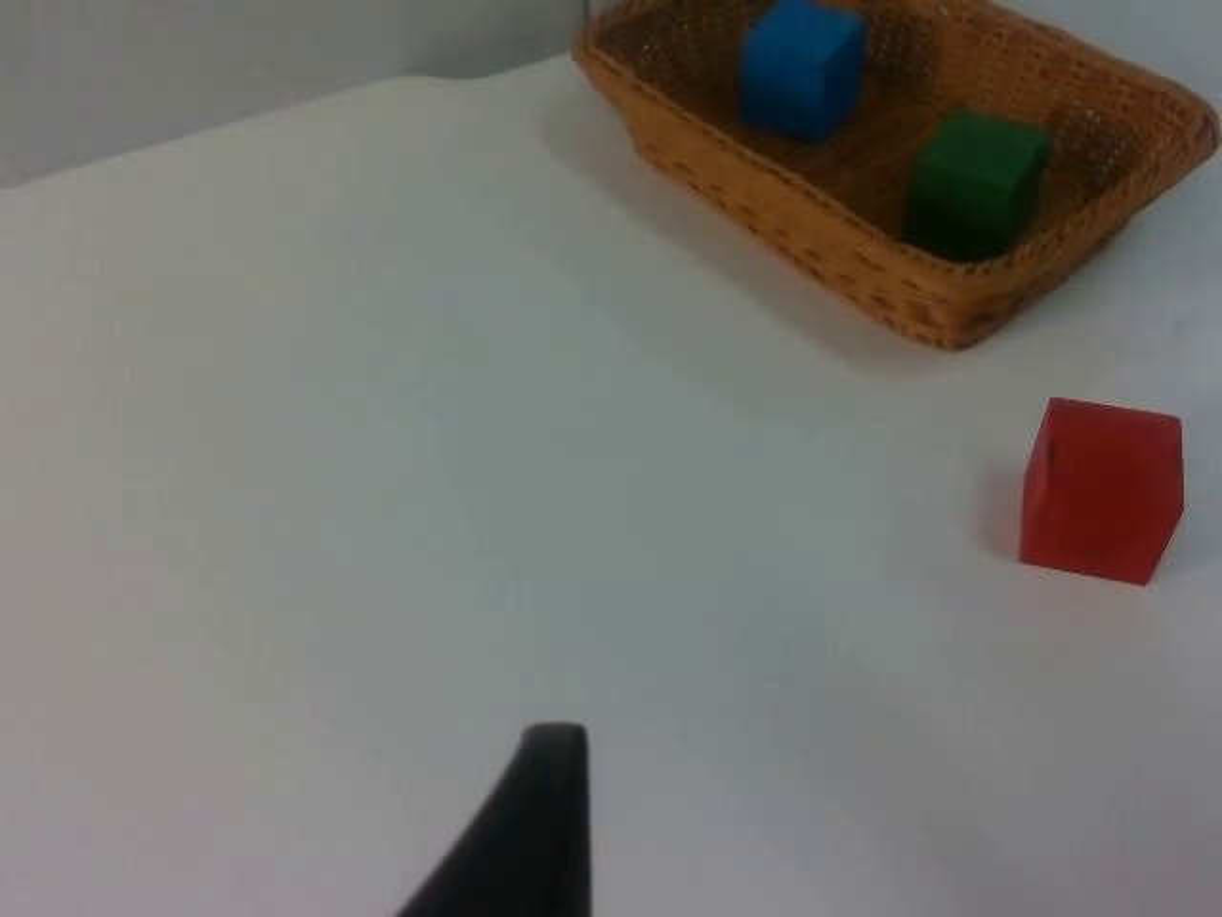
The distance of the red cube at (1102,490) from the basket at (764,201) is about 22 cm.
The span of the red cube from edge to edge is 6 cm.
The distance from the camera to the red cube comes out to 44 cm.
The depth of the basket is 57 cm.
